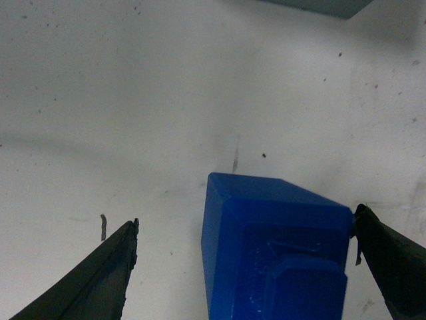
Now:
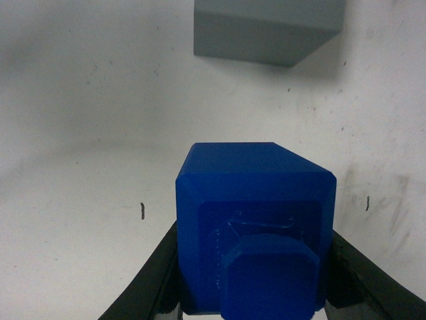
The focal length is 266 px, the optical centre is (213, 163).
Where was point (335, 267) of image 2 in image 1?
on the gripper
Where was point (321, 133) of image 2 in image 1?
[382, 125]
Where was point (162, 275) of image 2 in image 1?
on the gripper
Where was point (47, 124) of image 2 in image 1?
out of view
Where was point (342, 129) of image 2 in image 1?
[414, 120]
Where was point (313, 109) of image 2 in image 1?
[374, 86]
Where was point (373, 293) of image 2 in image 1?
on the gripper
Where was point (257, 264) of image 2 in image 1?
on the gripper
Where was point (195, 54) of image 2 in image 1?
out of view
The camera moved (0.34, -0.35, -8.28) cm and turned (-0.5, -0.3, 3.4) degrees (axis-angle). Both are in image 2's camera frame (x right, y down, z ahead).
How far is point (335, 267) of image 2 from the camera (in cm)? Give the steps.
Same point in image 1: it moves with the camera, so can't triangulate
Depth by eye ≈ 7.7 cm
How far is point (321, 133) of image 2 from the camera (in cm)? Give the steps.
Same point in image 1: (382, 125)
Lens distortion: small
Without the rotation = (382, 125) rotated by (0.5, 0.3, -3.4) degrees = (382, 112)
Parallax in x = 382 - 321 = 61 px
Pixels from centre = 382 - 213 = 169 px
Depth = (focal length * move right - pixels from centre * move ahead) / parallax = (266 * 0.34 - 169 * (-8.28)) / 61 = (90.44 - (-1399.32)) / 61 = 1489.76 / 61 = 24.4 cm
